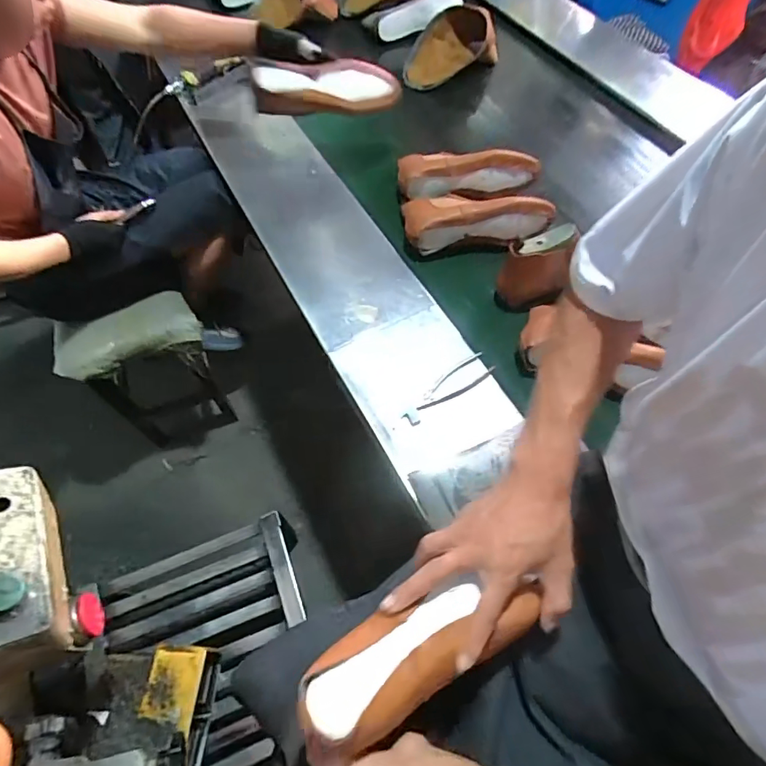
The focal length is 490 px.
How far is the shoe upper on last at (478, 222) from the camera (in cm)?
97.1
